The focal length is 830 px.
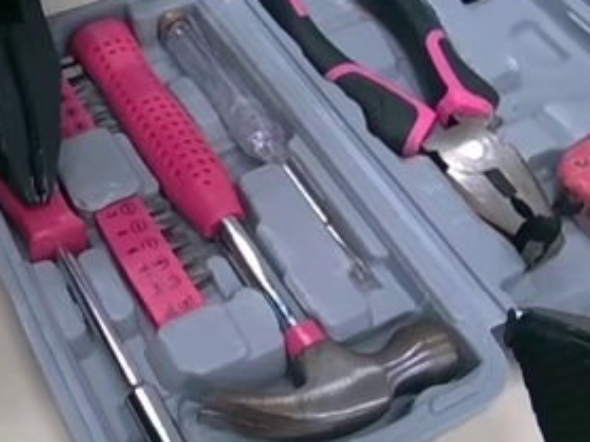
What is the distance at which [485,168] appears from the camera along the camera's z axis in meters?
0.293

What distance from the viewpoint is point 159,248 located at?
255mm

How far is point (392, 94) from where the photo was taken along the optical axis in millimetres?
304

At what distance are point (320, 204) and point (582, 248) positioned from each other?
0.085 metres

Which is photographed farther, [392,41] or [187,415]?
[392,41]

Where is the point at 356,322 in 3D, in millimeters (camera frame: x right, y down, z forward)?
(17, 30, 253)

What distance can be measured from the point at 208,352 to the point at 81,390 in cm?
3.8

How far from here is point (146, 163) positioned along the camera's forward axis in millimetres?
281

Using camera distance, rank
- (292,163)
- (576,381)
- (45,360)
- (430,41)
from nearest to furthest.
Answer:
1. (576,381)
2. (45,360)
3. (292,163)
4. (430,41)

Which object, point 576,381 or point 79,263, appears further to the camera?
point 79,263

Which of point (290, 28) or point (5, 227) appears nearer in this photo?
point (5, 227)

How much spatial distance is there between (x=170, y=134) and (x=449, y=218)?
0.095 meters

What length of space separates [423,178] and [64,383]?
0.137m

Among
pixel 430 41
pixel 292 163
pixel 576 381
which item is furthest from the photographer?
pixel 430 41

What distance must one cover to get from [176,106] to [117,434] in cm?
12.1

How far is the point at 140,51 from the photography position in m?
0.309

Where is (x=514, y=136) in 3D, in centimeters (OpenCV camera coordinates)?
(7.5, -2.9, 30.8)

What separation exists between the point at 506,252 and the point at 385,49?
101 millimetres

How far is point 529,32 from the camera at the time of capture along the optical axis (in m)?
0.345

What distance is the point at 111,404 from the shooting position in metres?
0.230

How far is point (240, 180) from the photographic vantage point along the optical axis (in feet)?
0.913

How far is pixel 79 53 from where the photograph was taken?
307mm

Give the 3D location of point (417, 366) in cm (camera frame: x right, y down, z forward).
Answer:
(3.4, 4.2, 24.6)
